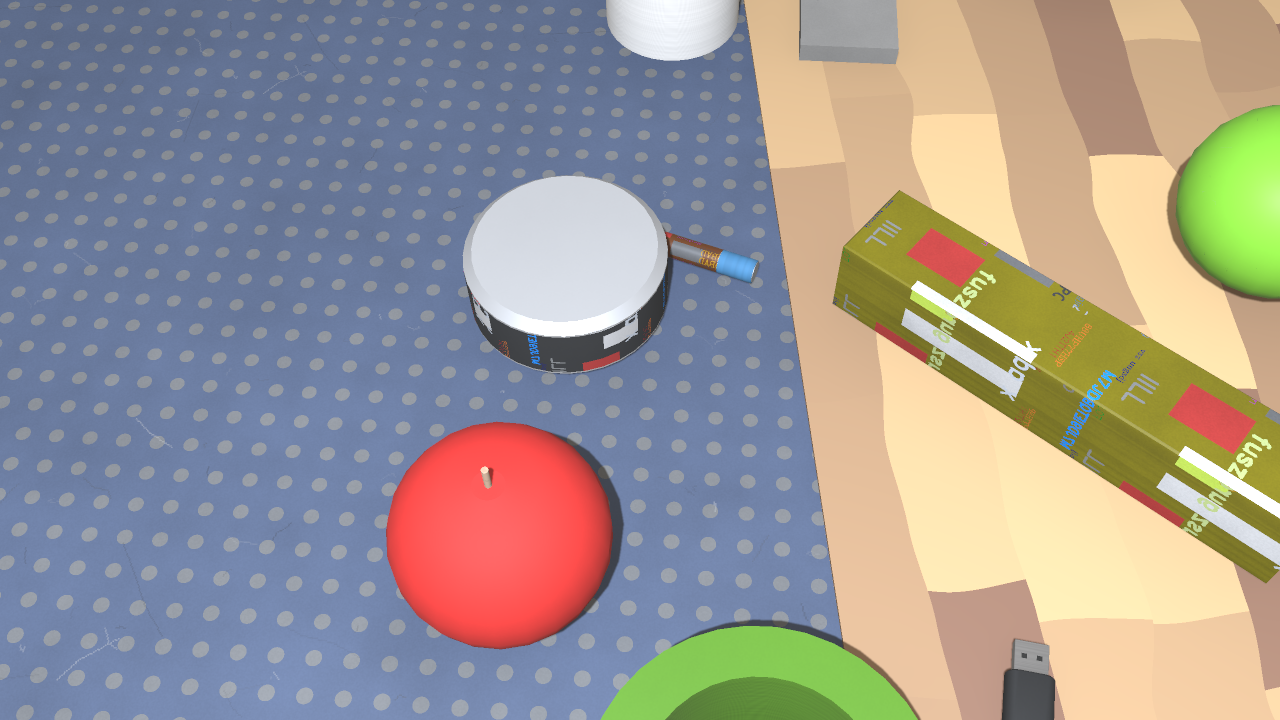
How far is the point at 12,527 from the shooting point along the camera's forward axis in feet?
1.594

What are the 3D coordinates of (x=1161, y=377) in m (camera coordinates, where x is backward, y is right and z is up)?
(-0.464, 0.194, -0.007)

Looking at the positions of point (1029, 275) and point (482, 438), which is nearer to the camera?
point (482, 438)

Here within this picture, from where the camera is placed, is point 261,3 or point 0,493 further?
point 261,3

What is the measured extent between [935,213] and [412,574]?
255 mm

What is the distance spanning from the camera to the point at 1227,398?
0.459 metres

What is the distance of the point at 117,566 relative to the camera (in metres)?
0.476

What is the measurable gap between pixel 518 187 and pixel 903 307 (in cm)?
16.9

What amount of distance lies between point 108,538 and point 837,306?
1.011ft

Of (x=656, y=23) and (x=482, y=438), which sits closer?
(x=482, y=438)

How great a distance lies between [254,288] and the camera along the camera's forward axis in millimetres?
549

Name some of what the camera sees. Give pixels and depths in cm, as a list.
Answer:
- battery (711, 258): 54.1 cm
- USB stick (1028, 684): 43.2 cm

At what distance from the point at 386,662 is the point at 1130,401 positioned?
28.8cm

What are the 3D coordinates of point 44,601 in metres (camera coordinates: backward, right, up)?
(-0.468, -0.223, -0.091)

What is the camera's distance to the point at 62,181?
58.6 cm

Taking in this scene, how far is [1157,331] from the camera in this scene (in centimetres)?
52.5

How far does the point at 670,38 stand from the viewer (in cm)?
61.1

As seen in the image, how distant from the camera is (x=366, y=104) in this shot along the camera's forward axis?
0.610 metres
